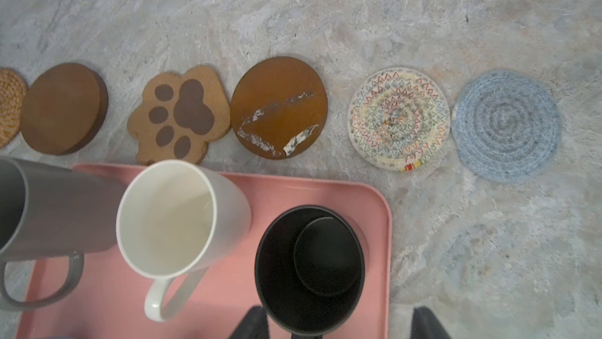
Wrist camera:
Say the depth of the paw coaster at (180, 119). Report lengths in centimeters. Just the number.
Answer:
37.9
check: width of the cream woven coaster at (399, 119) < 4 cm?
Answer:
no
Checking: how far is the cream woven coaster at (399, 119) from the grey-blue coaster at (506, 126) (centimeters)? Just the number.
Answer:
10.8
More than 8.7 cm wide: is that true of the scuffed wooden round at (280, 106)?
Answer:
yes
